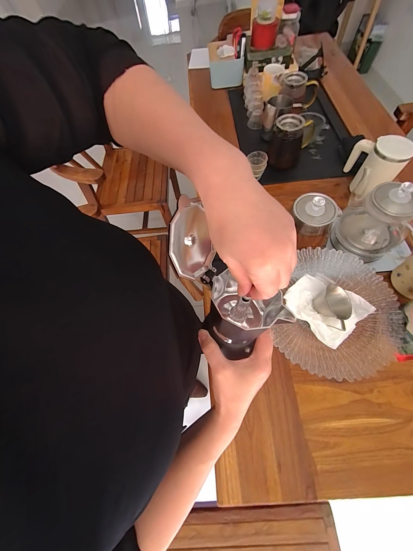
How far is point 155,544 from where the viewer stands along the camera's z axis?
0.244 m

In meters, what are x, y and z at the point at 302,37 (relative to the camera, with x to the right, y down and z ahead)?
(0.569, -1.405, 1.271)

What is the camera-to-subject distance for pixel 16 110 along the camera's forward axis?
16.3 cm

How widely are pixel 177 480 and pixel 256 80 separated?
1.243 m

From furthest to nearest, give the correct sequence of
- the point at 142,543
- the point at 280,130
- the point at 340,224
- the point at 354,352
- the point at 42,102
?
the point at 280,130 → the point at 340,224 → the point at 354,352 → the point at 142,543 → the point at 42,102

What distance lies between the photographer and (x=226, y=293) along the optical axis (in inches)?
12.12

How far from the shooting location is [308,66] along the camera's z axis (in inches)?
40.37

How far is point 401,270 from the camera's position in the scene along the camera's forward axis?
0.509 m

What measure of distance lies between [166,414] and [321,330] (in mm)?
347

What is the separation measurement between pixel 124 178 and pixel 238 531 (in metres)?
1.542

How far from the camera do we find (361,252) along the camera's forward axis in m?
0.552

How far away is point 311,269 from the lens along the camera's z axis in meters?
0.516

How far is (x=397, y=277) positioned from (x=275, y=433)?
1.492ft

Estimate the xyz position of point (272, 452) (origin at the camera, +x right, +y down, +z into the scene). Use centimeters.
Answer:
(12.8, 34.3, 41.7)

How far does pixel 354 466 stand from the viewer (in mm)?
402

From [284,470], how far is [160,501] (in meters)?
0.271

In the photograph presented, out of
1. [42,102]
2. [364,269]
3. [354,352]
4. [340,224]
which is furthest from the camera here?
[340,224]

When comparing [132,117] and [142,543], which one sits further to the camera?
[142,543]

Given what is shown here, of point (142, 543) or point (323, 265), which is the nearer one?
point (142, 543)

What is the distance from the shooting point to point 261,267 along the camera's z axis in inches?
7.22

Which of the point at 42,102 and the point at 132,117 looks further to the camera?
the point at 132,117

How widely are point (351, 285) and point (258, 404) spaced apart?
0.332 m

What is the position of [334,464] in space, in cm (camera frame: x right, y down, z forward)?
(23.9, 35.4, 40.4)
